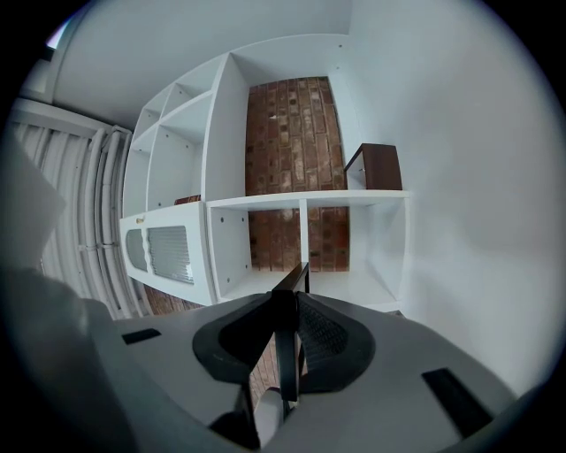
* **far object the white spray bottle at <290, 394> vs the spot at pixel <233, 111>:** Not visible.
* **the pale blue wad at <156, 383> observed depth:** Not in view.
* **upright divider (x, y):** <303, 234>
